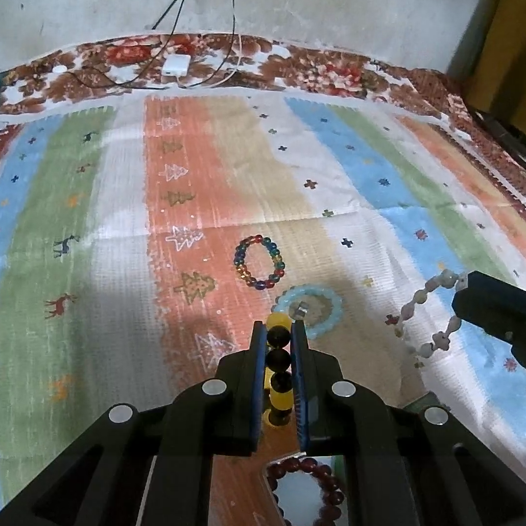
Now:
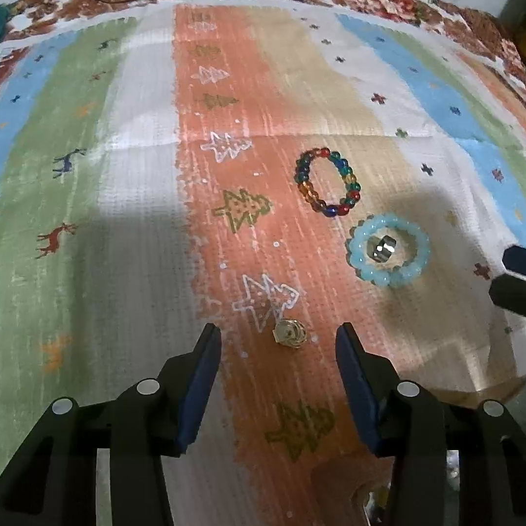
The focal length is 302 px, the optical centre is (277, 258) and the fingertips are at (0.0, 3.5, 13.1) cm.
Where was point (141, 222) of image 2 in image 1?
[123, 296]
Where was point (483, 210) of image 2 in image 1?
[399, 270]
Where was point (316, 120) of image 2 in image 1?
[255, 210]
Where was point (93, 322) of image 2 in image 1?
[90, 366]
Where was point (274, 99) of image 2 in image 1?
[222, 192]
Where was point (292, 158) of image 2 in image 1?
[233, 245]
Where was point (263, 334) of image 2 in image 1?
[208, 374]
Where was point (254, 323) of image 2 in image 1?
[203, 367]
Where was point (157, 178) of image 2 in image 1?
[133, 263]
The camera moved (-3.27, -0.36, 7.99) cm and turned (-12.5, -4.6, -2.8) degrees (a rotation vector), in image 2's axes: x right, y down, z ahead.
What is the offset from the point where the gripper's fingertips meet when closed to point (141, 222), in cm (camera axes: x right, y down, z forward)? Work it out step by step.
In image 1: (123, 296)
Lens distortion: too large to triangulate
Depth ≈ 19.5 cm
Right of the camera ≈ -9.5 cm
Down from the camera ≈ -2.5 cm
From the fingertips = (right, down, depth) - fingertips = (-9.5, -2.5, 19.5) - (0.0, 3.5, 13.1) = (-9.5, -6.0, 6.4) cm
Would closing now pinch that exact spot? no
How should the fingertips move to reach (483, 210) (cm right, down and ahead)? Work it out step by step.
In image 1: (399, 270)
Lens distortion: too large to triangulate
Depth ≈ 26.3 cm
Right of the camera ≈ 21.8 cm
Down from the camera ≈ -5.1 cm
From the fingertips = (right, down, depth) - fingertips = (21.8, -5.1, 26.3) - (0.0, 3.5, 13.1) = (21.8, -8.6, 13.2) cm
Would closing now pinch that exact spot? no
